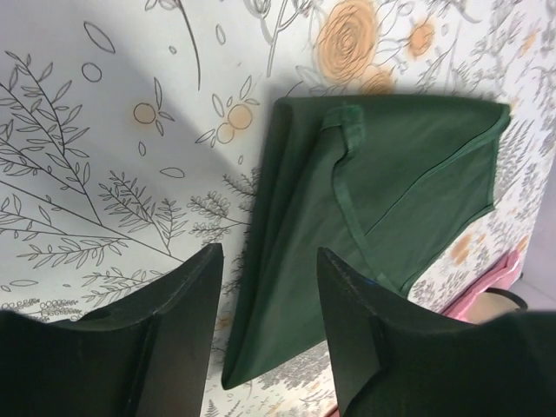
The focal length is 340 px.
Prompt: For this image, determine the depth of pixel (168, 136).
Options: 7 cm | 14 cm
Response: 14 cm

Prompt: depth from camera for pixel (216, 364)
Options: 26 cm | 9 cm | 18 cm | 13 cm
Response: 26 cm

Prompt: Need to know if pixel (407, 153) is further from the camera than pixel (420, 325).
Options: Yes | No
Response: Yes

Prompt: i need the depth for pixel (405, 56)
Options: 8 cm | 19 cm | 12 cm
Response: 19 cm

